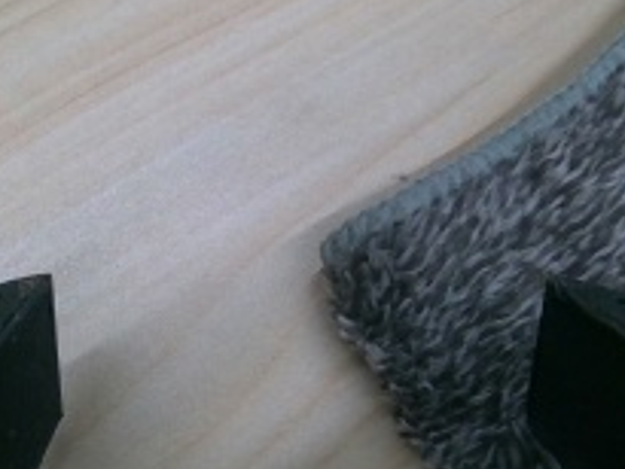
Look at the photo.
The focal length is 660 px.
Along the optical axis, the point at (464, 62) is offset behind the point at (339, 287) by 3 cm.
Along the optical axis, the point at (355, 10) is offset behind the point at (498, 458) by 5 cm.
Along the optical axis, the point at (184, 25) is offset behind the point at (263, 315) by 2 cm.
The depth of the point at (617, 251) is 11 cm.
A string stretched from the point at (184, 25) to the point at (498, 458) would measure 10 cm.
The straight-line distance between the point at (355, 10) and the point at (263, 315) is 7 cm.
